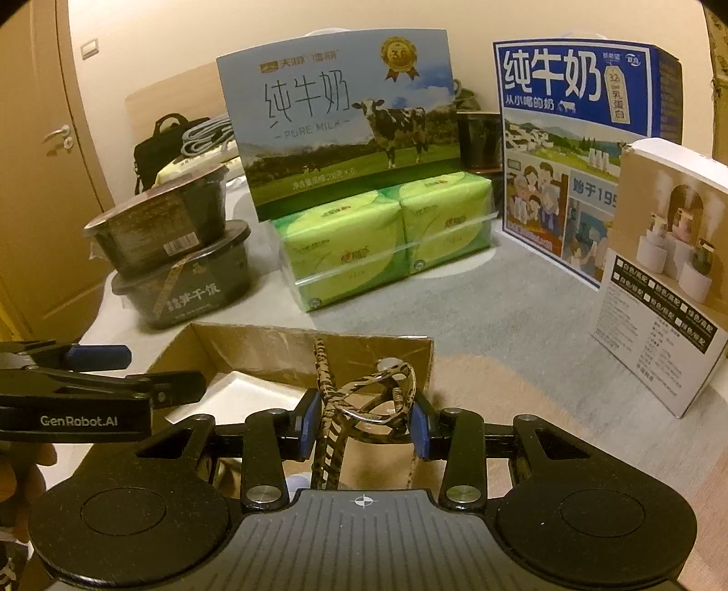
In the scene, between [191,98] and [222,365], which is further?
[191,98]

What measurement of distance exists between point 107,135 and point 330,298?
55.80 inches

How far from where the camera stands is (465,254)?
41.4 cm

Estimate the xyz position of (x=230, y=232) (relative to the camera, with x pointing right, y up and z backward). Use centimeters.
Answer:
(-16.7, 10.5, -40.1)

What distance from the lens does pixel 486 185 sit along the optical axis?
0.37 metres

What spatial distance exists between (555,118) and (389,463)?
37.3 centimetres

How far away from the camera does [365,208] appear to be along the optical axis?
340 millimetres

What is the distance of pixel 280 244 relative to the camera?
1.095ft

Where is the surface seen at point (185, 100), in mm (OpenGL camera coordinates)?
(-703, 854, -1021)

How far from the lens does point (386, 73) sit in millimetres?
310

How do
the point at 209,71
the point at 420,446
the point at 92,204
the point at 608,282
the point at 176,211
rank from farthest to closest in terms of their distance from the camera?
the point at 92,204
the point at 209,71
the point at 176,211
the point at 608,282
the point at 420,446

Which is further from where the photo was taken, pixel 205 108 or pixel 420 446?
pixel 205 108

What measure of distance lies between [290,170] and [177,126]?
1.10m

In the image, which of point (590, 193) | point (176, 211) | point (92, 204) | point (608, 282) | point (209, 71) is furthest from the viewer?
point (92, 204)

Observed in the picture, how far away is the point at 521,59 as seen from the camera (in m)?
0.28

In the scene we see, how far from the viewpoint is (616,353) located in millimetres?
242

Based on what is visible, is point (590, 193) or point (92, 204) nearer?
point (590, 193)

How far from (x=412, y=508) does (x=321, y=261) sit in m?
0.30

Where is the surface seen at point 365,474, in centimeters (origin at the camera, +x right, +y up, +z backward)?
(0.2, -10.6, -20.9)

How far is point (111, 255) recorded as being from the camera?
332 millimetres

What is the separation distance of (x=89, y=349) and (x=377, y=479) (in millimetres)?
219

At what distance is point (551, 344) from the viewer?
275mm

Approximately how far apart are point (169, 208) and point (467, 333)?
0.34 meters
